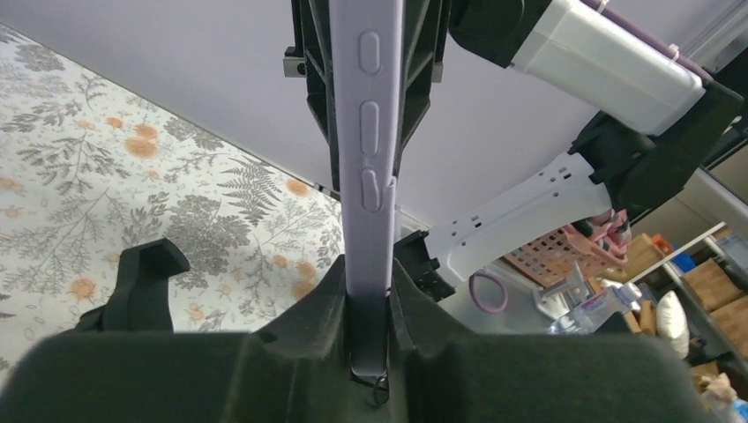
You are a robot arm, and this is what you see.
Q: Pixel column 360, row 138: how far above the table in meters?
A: It's 0.356 meters up.
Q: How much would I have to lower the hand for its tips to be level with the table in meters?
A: I'd estimate 0.296 meters.
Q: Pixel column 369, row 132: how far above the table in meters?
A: It's 0.358 meters up.
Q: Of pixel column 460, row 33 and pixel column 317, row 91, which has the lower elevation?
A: It's pixel column 317, row 91.
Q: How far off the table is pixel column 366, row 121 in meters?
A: Its height is 0.360 meters.
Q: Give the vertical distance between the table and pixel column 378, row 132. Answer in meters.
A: It's 0.359 meters up.
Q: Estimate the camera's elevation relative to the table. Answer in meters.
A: The camera is at 0.389 meters.
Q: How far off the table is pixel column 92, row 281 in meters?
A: It's 0.000 meters up.
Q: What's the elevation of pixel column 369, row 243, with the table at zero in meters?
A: It's 0.333 meters up.
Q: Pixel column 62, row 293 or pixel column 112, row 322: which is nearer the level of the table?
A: Pixel column 62, row 293 is lower.
